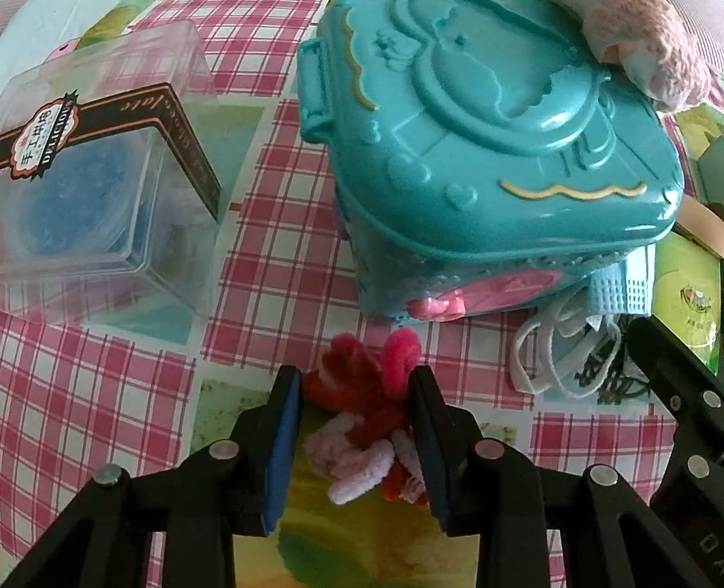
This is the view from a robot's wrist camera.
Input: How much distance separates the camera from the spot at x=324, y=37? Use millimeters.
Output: 73 millimetres
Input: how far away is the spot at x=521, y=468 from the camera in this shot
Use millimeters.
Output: 74 millimetres
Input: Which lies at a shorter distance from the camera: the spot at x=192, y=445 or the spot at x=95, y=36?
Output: The spot at x=192, y=445
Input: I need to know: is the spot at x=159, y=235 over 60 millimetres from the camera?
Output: Yep
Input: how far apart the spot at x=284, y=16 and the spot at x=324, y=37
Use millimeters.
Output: 166 millimetres
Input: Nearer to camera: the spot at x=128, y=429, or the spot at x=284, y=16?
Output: The spot at x=128, y=429
